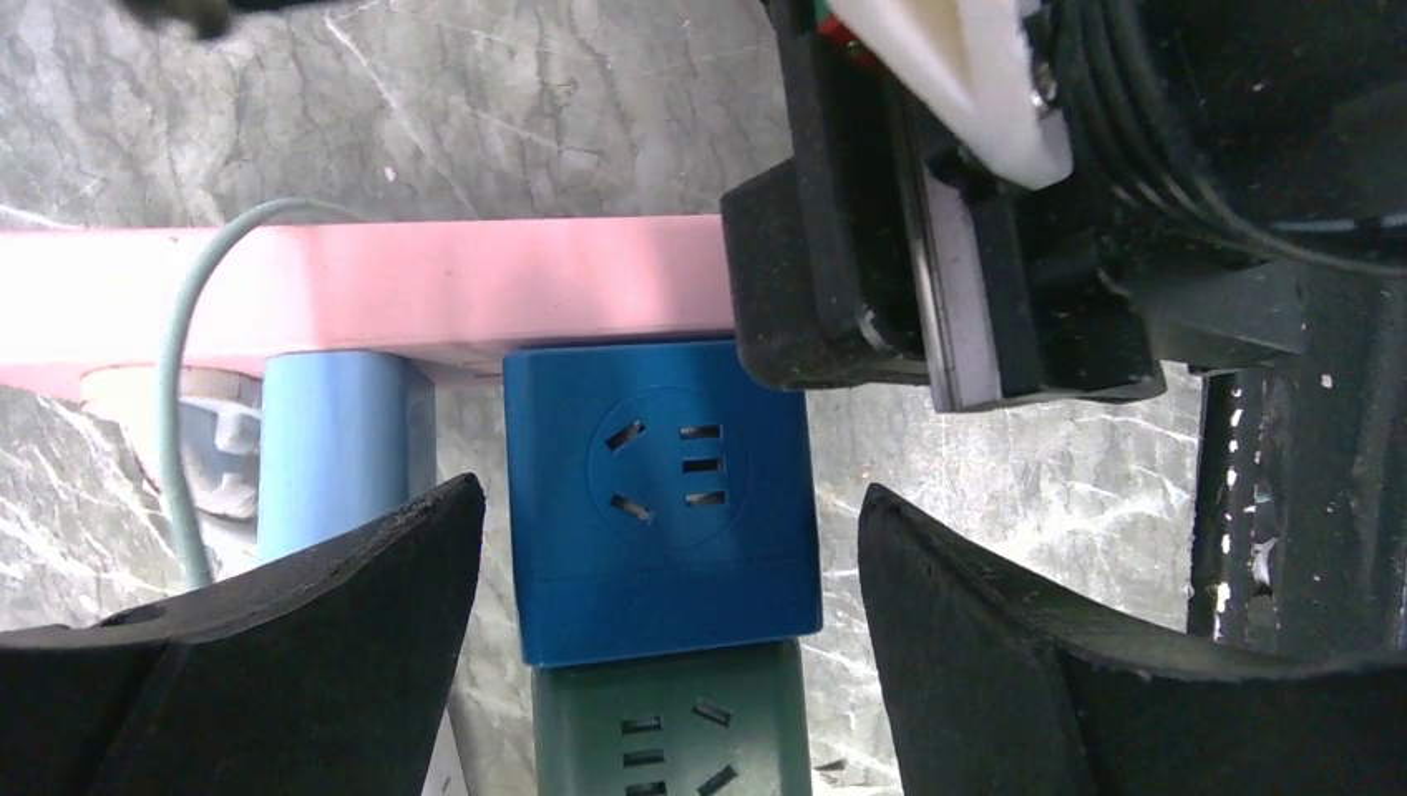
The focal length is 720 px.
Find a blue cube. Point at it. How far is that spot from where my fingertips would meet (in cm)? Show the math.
Where the fingertips would meet: pixel (672, 486), depth ≈ 14.9 cm
Blue cube: pixel (661, 504), depth ≈ 13.4 cm
Forward = object depth − fingertip depth = 13.4 − 14.9 = -1.5 cm
Right of the fingertips ≈ -0.1 cm
Down from the fingertips ≈ 0.2 cm
Straight-line distance = √(forward² + right² + down²) = √((-1.5)² + (-0.1)² + 0.2²) = 1.5 cm
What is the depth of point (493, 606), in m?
0.236
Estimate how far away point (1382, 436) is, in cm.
22.5
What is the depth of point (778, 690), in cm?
14.3
